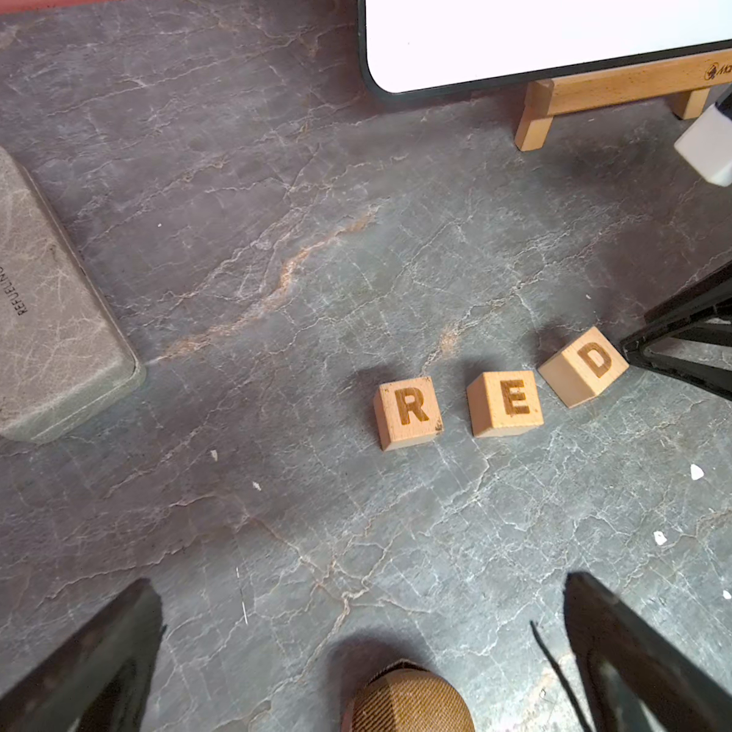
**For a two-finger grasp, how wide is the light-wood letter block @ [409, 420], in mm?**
Roughly 33 mm.

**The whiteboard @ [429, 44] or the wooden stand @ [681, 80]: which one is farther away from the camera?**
The wooden stand is more distant.

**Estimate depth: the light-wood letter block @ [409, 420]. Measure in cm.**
Its depth is about 21.7 cm.

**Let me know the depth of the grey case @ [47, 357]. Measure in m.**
Depth: 0.204 m.

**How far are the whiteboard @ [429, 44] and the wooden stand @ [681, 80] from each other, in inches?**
Roughly 7.6 in.

